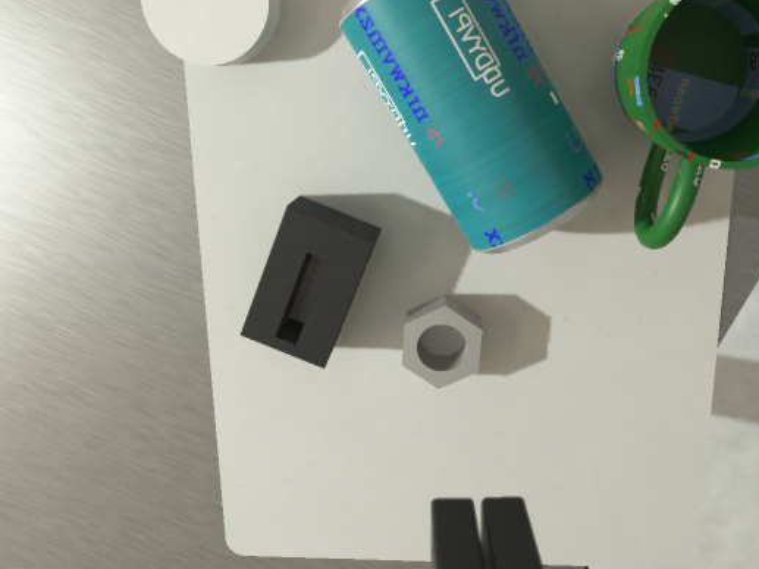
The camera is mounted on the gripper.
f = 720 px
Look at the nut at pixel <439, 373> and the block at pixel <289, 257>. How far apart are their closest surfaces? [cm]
About 2.8 centimeters
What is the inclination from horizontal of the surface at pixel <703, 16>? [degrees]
About 0 deg
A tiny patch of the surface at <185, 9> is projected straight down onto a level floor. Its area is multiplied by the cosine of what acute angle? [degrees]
About 0 deg
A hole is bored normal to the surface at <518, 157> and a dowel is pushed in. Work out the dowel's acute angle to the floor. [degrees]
About 81 deg
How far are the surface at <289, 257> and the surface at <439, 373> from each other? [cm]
About 9.5 centimeters
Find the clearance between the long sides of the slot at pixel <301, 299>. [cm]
About 1.1 centimeters
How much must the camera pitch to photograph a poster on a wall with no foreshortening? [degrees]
About 72 deg
